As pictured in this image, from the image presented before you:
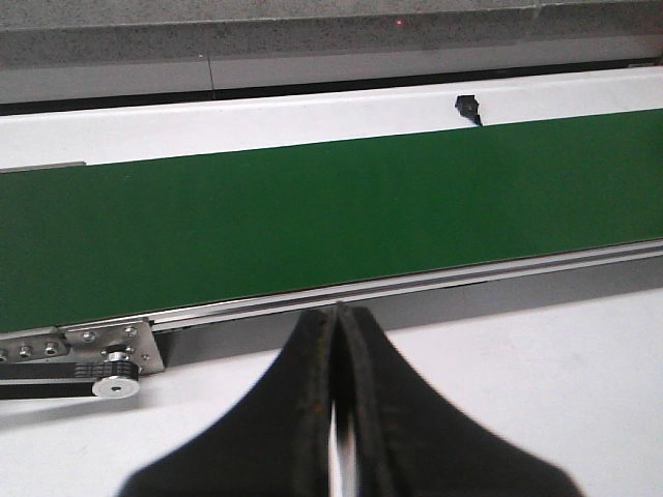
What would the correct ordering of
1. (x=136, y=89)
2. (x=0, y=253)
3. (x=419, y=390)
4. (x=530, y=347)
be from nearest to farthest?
(x=419, y=390)
(x=0, y=253)
(x=530, y=347)
(x=136, y=89)

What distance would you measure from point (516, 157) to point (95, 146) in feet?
1.350

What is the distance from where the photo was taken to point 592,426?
0.352 m

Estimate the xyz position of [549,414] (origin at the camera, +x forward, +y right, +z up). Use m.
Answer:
(0.357, 0.151, -0.132)

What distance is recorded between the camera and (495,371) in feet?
1.239

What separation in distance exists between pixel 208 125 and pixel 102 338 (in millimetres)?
299

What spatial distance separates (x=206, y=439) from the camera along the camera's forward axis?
67 mm

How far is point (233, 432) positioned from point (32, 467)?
0.331 m

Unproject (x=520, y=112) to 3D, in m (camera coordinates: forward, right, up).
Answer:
(0.601, 0.221, 0.133)

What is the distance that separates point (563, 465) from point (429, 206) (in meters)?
0.196

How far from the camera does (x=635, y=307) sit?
42.0cm

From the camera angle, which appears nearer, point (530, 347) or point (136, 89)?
point (530, 347)

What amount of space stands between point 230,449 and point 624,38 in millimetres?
734

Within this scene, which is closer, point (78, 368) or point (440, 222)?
point (78, 368)

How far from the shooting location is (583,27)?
609 millimetres

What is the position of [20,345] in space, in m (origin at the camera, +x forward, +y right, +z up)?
(0.306, -0.187, -0.072)

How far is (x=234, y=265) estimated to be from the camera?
0.347 m

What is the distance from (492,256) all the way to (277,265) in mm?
152

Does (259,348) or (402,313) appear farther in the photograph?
(402,313)

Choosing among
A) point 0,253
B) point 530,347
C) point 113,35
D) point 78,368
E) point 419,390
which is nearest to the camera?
point 419,390

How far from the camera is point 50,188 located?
0.389m

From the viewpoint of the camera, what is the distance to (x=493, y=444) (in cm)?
6.6

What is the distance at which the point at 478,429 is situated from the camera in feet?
0.229
